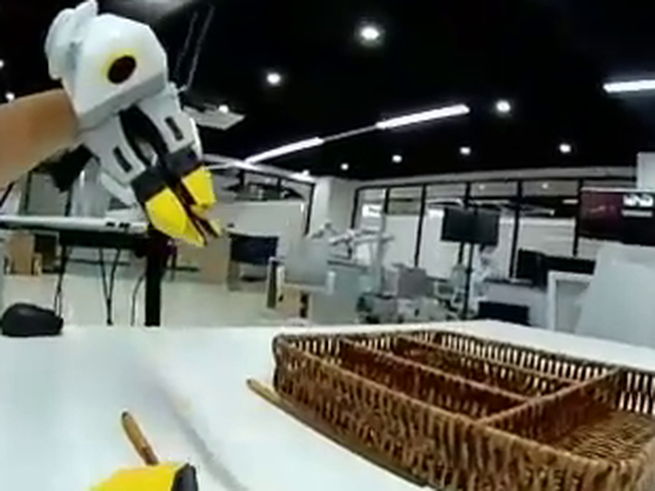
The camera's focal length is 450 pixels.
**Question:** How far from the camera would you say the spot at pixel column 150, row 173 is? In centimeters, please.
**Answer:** 29.3 centimeters.

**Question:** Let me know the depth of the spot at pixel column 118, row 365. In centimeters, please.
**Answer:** It's roughly 45.2 centimeters from the lens.

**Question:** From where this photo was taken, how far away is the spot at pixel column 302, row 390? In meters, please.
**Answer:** Roughly 0.376 meters from the viewpoint.

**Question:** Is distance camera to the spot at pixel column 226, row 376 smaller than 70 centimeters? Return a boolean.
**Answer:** True

